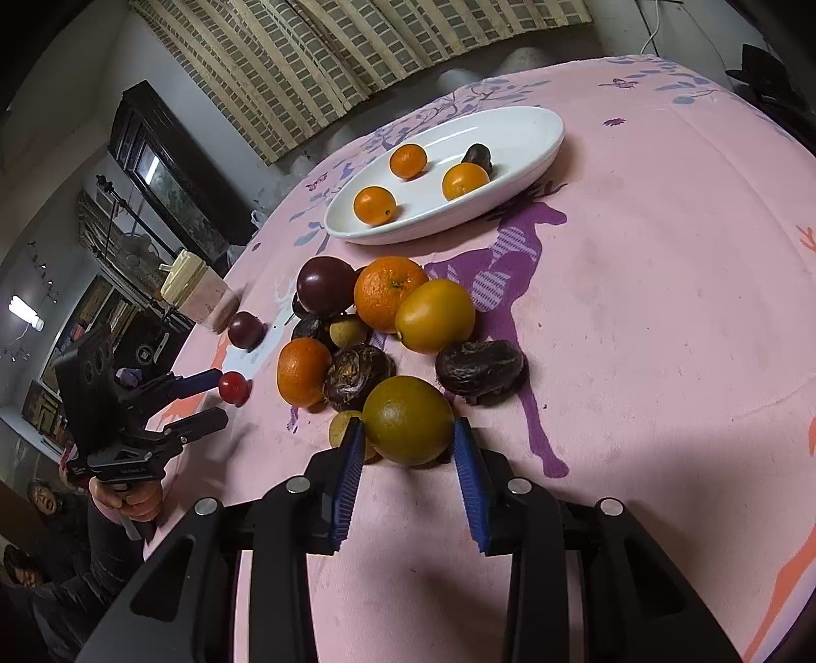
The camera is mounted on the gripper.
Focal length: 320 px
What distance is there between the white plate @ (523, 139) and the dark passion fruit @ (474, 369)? 0.269m
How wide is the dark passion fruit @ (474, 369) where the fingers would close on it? 0.023m
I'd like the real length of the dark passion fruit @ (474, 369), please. 0.035m
